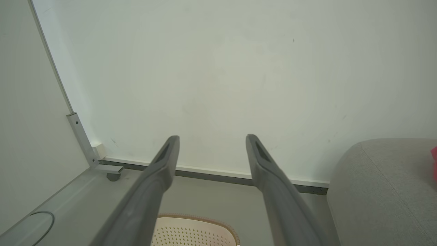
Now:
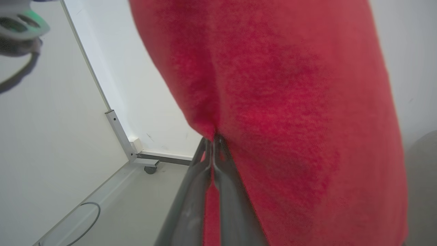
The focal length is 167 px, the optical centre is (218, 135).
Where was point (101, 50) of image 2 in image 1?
[68, 51]
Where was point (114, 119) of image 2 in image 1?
[77, 122]
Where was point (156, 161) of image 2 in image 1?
[120, 168]
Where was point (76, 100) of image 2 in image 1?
[35, 100]
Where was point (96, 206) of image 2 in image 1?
[50, 215]
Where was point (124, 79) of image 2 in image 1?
[91, 82]
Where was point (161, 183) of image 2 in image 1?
[125, 191]
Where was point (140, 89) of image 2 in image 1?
[108, 93]
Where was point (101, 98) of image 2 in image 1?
[63, 100]
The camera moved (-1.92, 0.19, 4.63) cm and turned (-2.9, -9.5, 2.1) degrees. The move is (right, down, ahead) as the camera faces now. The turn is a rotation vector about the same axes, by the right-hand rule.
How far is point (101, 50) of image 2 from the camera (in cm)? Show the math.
In image 1: (68, 51)
Lens distortion: too large to triangulate
Estimated depth ≈ 75.6 cm
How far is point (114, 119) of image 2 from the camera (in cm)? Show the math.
In image 1: (77, 122)
Lens distortion: small
Corrected for the turn = (77, 122) rotated by (2.9, 9.5, -2.1) degrees = (118, 120)
Shift in x = 118 - 114 = 4 px, too small to triangulate
Estimated depth ≈ 81.4 cm
